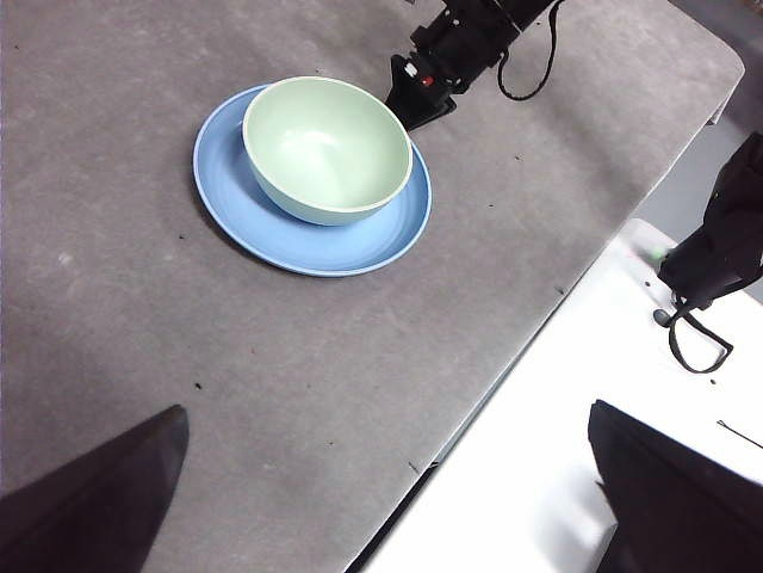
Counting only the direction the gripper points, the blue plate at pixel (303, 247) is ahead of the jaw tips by thirty-two centimetres.
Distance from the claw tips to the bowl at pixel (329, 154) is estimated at forty-one centimetres.
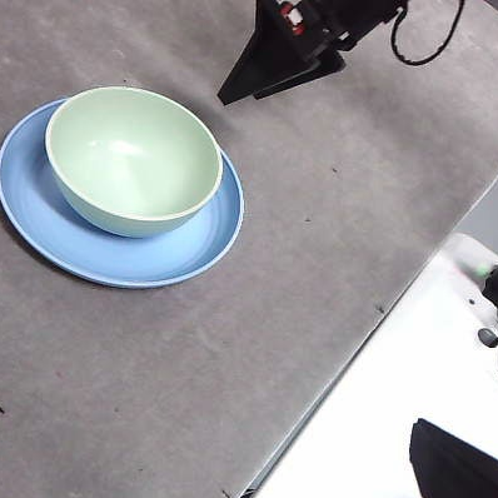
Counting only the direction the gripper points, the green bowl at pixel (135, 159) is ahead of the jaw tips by forty-one centimetres.
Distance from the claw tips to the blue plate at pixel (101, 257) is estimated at thirty-three centimetres.
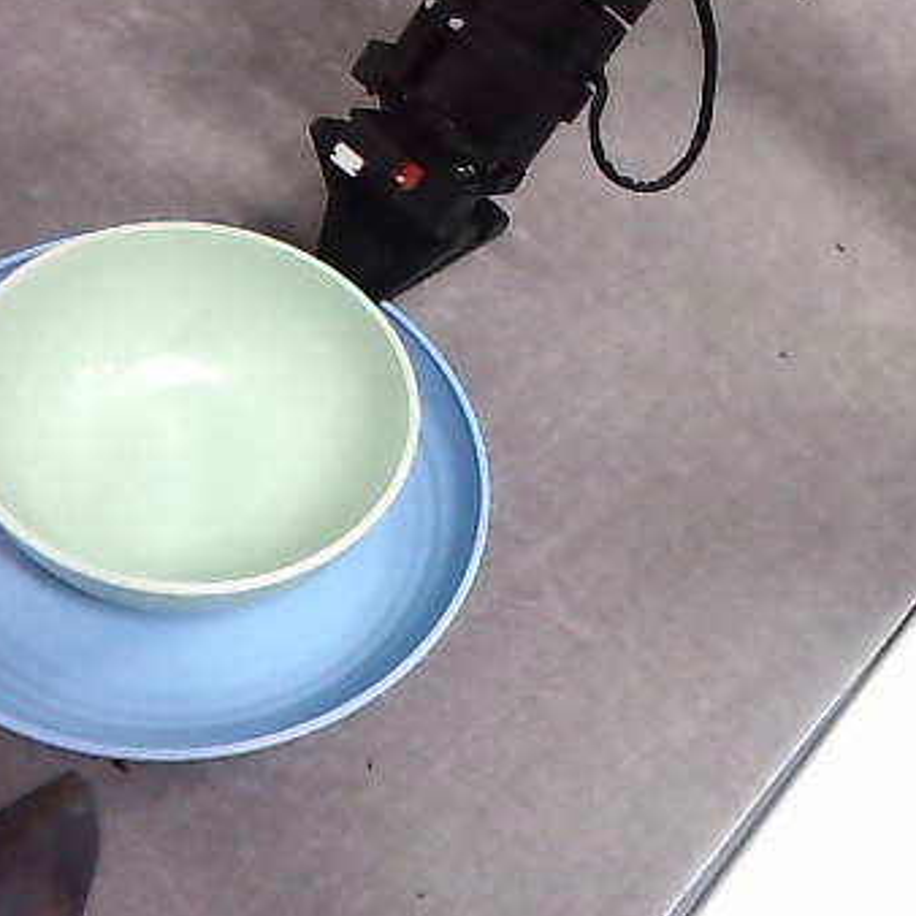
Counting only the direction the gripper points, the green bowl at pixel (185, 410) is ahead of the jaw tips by thirty-one centimetres.
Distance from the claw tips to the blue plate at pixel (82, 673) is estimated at twenty-nine centimetres.
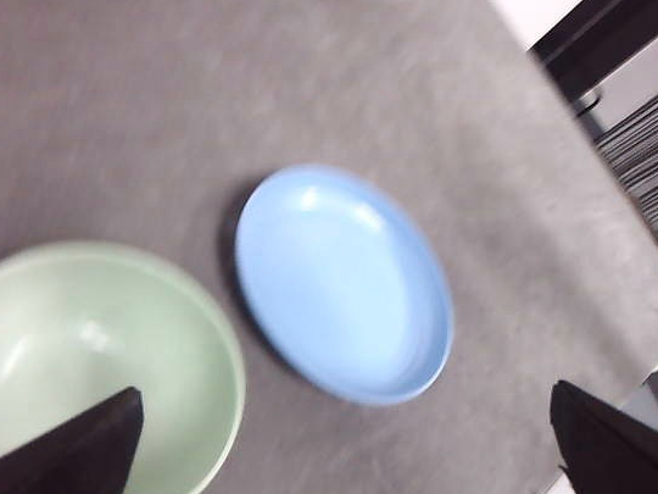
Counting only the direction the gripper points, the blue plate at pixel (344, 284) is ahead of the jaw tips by thirty-one centimetres.
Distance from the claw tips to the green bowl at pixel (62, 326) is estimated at twenty-three centimetres.
